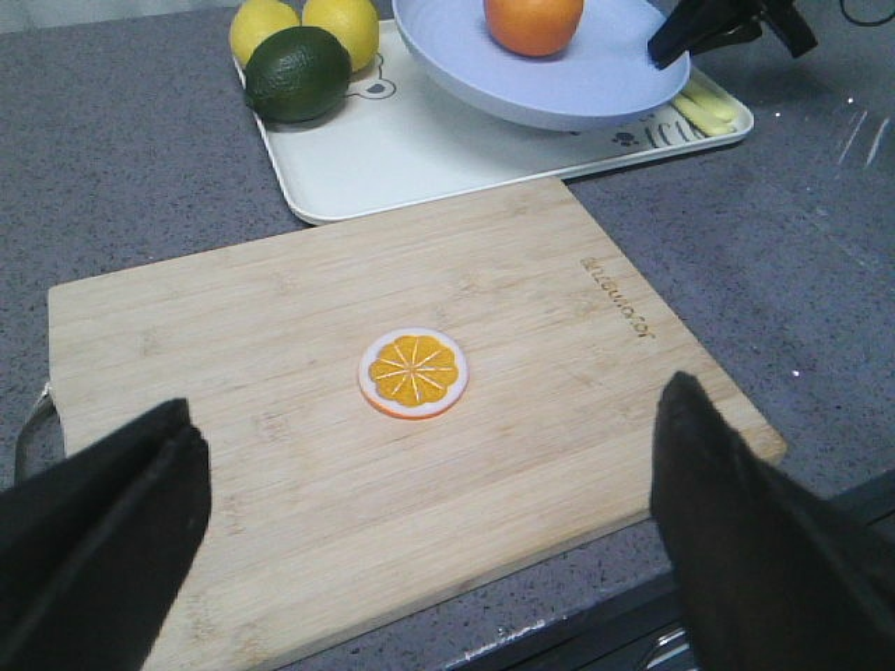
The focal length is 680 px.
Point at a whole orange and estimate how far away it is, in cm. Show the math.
Pixel: (529, 27)
Edge pixels: (488, 28), (576, 28)
Size in the image = 576 − 488 = 88 px
Real size ≈ 6.6 cm
Depth = focal length × real size / size in the image = 680 × 6.6 / 88 = 51.0 cm
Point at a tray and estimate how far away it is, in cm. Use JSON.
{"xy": [402, 146], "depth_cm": 52.0}
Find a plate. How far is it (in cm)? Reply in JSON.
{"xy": [602, 83], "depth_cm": 51.9}
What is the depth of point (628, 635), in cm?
31.5
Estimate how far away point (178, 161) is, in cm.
49.9
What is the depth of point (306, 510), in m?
0.30
